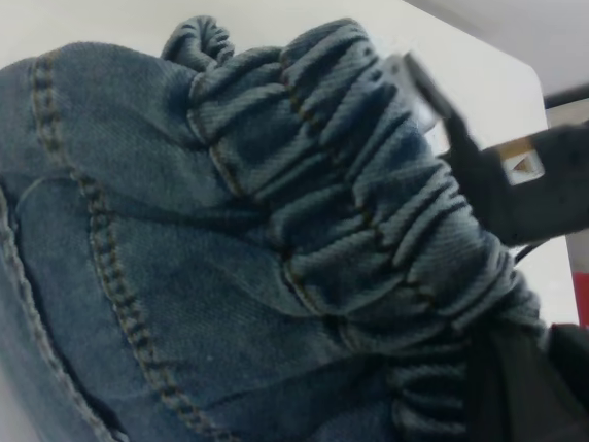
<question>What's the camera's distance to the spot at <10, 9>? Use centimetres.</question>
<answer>35.2 cm.</answer>
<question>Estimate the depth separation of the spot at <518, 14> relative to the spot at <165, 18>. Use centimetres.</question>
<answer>36.3 cm.</answer>
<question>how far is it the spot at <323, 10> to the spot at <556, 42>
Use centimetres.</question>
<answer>45.5 cm.</answer>
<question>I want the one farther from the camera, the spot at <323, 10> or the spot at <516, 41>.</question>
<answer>The spot at <516, 41>.</answer>
